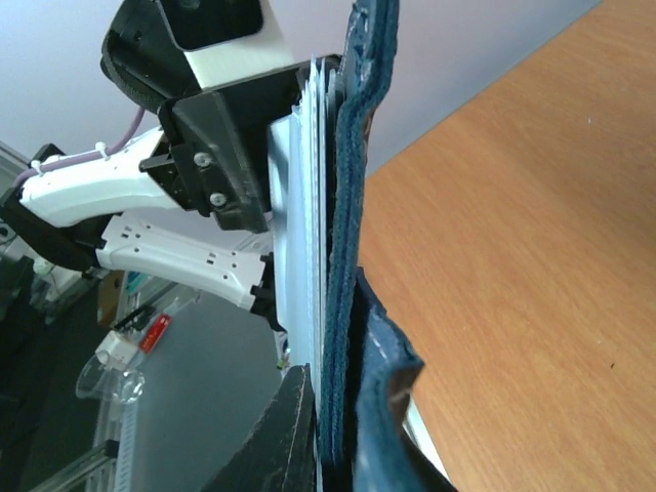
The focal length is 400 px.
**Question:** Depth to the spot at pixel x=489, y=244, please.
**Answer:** Roughly 531 mm.

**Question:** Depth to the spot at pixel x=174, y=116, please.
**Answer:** Roughly 191 mm.

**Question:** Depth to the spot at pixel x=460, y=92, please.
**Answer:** Roughly 783 mm.

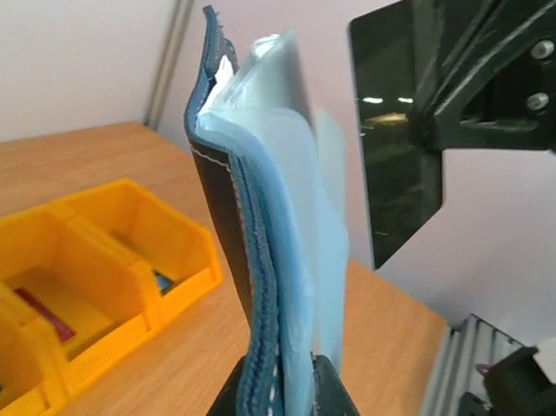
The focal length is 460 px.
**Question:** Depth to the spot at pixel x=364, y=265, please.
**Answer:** Roughly 827 mm.

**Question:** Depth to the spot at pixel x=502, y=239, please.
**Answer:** Roughly 729 mm.

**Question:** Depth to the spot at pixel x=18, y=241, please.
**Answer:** Roughly 472 mm.

